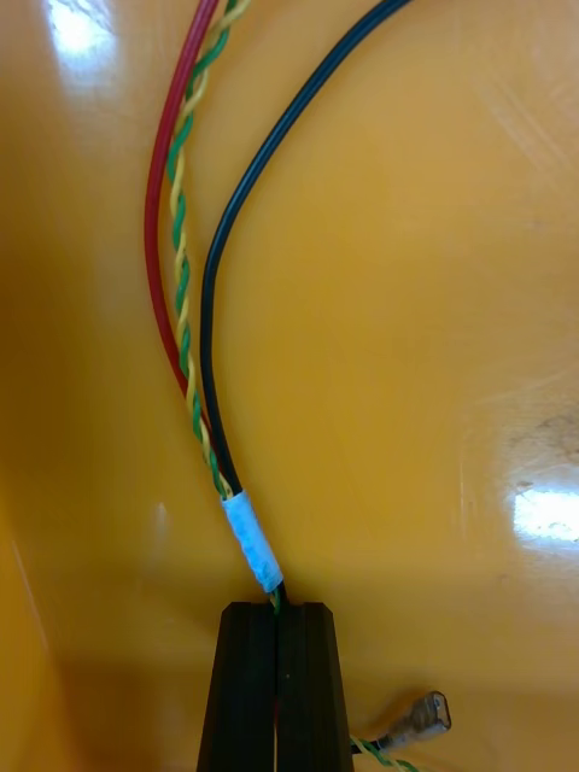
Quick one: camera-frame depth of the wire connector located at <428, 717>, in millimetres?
103

